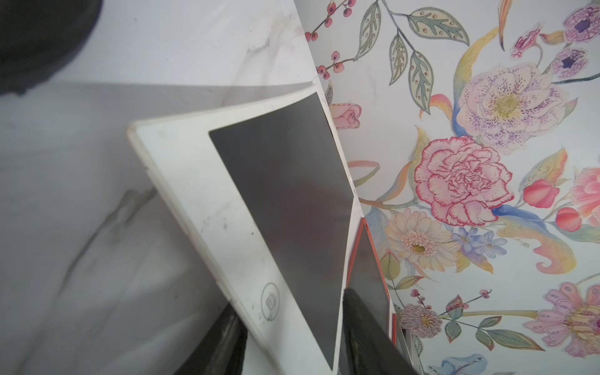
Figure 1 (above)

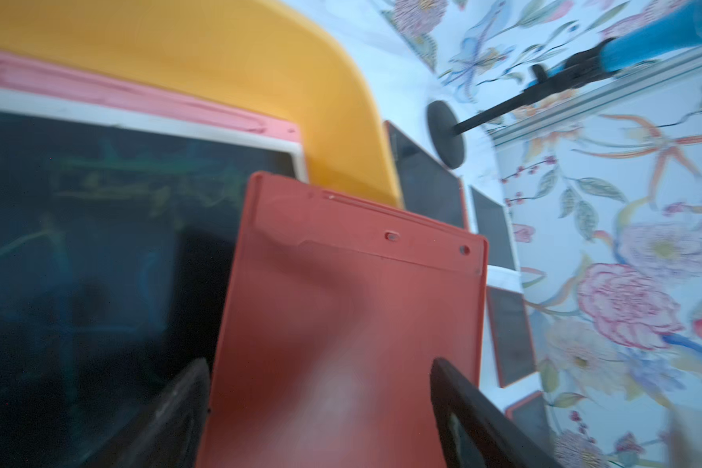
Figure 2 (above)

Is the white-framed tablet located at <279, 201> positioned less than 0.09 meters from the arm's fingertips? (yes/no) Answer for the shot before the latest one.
Yes
